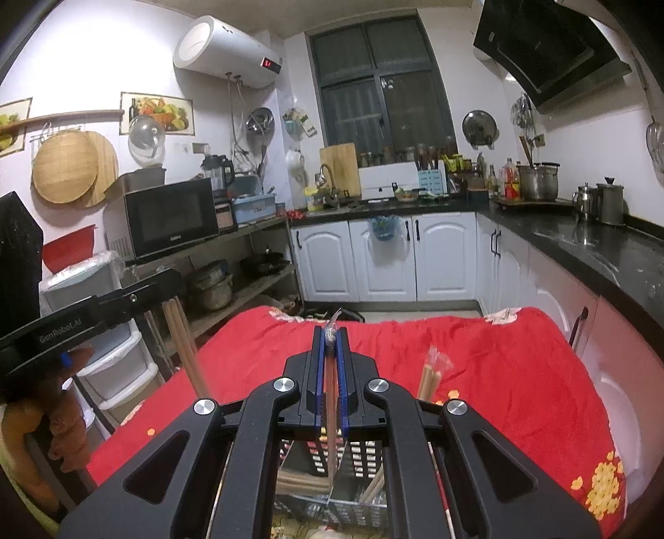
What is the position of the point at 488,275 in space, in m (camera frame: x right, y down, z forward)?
(0.855, 0.016, 1.188)

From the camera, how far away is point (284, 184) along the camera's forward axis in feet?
6.59

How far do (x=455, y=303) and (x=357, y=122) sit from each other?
1.79m

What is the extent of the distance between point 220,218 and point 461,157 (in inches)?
69.53

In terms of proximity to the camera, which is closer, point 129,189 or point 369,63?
point 129,189

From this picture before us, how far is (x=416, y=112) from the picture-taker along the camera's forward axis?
71.32 inches

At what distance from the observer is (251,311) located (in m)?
0.69

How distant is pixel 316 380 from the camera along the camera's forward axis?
83 millimetres

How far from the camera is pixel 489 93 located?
1.40 m

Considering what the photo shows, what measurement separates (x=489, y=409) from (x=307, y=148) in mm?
2321

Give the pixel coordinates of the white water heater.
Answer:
(225, 51)

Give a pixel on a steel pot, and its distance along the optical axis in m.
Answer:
(538, 183), 0.842 m

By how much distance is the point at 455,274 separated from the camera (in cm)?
152.2

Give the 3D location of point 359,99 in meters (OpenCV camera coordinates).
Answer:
(0.276, -1.630, 1.994)

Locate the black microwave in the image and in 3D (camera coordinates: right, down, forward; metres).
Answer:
(170, 215), at (-0.640, -0.228, 0.862)

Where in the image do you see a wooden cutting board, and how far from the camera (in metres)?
(339, 168), 2.074 metres

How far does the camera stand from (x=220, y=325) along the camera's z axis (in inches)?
48.44

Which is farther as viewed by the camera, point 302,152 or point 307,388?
point 302,152

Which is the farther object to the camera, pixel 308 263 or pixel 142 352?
pixel 308 263

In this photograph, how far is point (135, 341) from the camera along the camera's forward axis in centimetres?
75.1

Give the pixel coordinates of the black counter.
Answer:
(581,244)

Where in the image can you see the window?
(381,87)

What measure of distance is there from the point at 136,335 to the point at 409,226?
1566 millimetres
